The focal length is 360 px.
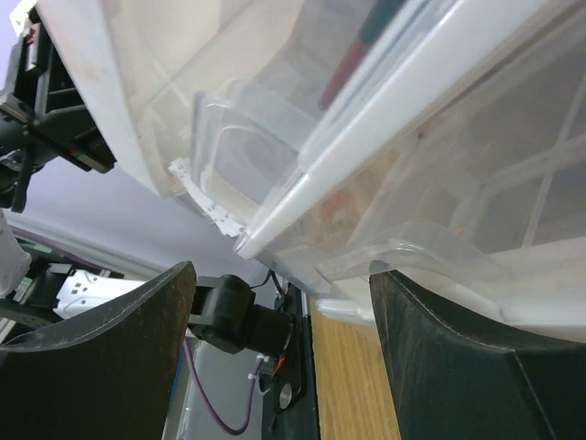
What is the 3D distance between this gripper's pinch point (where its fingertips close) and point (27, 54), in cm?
25.1

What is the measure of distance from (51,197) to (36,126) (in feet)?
1.823

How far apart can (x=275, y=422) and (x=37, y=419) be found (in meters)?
0.453

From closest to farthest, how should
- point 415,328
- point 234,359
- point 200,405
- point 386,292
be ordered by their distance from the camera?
point 415,328 → point 386,292 → point 234,359 → point 200,405

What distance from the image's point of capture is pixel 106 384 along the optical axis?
0.263 feet

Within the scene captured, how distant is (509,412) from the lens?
0.188ft

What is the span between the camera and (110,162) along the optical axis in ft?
0.870

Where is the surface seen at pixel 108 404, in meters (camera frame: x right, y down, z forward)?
(-0.042, 0.041, 0.081)

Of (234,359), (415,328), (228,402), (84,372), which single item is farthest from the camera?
(234,359)

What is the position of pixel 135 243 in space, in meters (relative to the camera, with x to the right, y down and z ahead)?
(-0.341, 0.046, 0.765)

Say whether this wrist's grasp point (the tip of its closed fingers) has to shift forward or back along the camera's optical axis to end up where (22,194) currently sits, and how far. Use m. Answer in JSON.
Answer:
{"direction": "forward", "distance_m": 0.137}

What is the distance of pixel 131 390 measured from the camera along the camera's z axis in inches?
3.61

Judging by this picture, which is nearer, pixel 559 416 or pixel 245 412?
pixel 559 416

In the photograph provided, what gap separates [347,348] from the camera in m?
0.389

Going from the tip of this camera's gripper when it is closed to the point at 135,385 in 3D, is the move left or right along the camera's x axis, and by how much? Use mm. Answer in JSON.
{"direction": "left", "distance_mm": 36}

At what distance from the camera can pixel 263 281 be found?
29.51 inches

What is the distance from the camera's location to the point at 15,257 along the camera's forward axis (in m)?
0.438

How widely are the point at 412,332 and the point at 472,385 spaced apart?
0.032 metres

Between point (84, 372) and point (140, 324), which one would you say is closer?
point (84, 372)

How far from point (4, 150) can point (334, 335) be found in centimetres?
35.6

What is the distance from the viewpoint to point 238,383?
62.4 cm

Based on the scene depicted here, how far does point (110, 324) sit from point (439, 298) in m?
0.086

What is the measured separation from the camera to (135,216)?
72.7 centimetres

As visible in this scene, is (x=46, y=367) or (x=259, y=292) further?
(x=259, y=292)

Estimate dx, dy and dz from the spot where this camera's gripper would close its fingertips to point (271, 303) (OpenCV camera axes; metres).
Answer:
(-0.037, 0.126, 0.493)

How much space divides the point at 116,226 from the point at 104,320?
72.5 cm

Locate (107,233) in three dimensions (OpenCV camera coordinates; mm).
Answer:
(-392, 24, 745)
